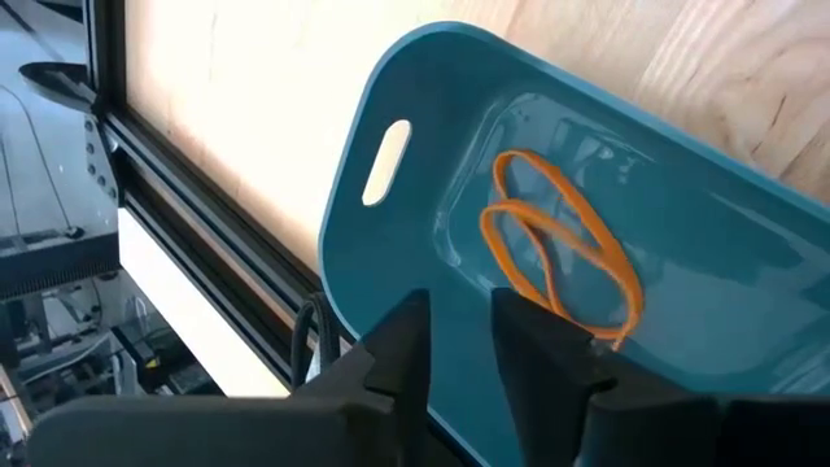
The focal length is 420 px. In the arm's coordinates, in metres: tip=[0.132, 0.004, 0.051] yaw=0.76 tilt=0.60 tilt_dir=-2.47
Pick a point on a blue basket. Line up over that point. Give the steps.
Blue basket: pixel (721, 234)
Where the gripper would land: (539, 246)
Error right in the picture ≈ 0.056 m
Error up in the picture ≈ 0.015 m
Picture right, in the arm's axes = (cos(yaw), sin(yaw)) = (cos(0.76), sin(0.76)) = (0.725, 0.689)
Picture up, in the arm's axes = (-sin(yaw), cos(yaw)) = (-0.689, 0.725)
Move = error right * picture right + error up * picture up = 0.056 * (0.725, 0.689) + 0.015 * (-0.689, 0.725) = (0.030, 0.049) m
New position = tip + move = (0.132, 0.004) + (0.030, 0.049) = (0.162, 0.053) m
Distance to move = sqrt(0.030^2 + 0.049^2) = 0.057 m
Lined up already (within 0.02 m)? 0.057 >= 0.02, so no
